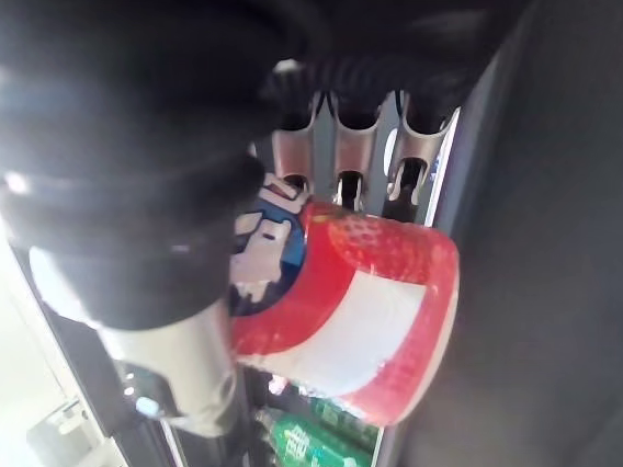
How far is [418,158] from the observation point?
123mm

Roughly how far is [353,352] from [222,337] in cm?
3.3

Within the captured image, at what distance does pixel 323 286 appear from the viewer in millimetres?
85

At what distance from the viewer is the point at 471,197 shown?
0.871ft

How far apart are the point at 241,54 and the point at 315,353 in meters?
0.066

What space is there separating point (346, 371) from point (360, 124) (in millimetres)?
85

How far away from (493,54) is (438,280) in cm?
5.2

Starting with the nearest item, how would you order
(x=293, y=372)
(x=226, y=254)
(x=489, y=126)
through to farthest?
(x=226, y=254), (x=293, y=372), (x=489, y=126)

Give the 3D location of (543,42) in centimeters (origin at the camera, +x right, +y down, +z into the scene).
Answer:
(20.8, -17.2, 31.3)

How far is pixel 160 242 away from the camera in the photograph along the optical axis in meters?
0.051

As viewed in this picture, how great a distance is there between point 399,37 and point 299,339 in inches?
2.71

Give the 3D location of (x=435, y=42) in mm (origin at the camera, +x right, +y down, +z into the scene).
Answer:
(24, -37, 68)

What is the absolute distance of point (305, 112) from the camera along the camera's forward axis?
0.112 meters

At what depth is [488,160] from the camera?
39.1cm

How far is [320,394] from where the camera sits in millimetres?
86

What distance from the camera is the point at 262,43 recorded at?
1.99 inches

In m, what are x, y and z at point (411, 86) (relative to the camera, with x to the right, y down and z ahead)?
(0.023, -0.034, 0.080)

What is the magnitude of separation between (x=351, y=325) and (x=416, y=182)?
73 mm

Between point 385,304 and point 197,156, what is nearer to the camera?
point 197,156

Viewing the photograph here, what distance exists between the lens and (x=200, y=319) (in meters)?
0.062

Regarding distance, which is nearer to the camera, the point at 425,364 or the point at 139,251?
the point at 139,251

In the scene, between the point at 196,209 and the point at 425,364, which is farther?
the point at 425,364

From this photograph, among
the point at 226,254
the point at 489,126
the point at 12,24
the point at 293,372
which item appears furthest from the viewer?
the point at 489,126
